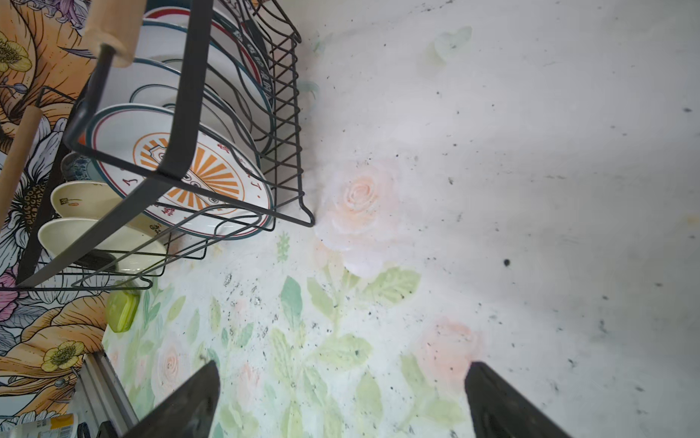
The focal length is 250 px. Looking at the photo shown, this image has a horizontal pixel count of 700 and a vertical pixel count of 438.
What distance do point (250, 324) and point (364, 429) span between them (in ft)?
0.549

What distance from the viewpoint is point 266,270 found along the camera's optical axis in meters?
0.303

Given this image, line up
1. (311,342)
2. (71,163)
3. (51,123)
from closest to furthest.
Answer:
(311,342) < (71,163) < (51,123)

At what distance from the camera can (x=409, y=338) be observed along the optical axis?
19.7cm

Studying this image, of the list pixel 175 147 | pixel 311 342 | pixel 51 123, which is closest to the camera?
pixel 175 147

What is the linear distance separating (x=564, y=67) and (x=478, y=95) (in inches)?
2.18

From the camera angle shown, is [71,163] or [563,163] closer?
[563,163]

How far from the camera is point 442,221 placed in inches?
8.22

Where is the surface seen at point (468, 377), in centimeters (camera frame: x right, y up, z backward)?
(4.3, -5.5, -9.2)

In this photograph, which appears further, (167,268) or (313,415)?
(167,268)

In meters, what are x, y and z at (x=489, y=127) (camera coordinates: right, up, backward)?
(0.112, 0.067, -0.210)

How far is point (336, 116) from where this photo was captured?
30.8cm

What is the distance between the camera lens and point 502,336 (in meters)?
0.168

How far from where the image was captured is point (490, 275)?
0.181m

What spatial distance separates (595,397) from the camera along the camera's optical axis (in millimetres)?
139

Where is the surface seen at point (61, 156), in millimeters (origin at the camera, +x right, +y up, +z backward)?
(-473, 96, -406)

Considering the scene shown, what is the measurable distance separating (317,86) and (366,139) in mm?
124

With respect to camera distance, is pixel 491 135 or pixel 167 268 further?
pixel 167 268

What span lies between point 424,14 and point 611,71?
17.4 centimetres

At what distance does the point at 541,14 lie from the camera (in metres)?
0.214

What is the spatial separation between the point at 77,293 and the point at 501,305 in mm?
776

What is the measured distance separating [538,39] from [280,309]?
32.4cm

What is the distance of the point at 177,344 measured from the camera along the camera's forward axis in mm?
361
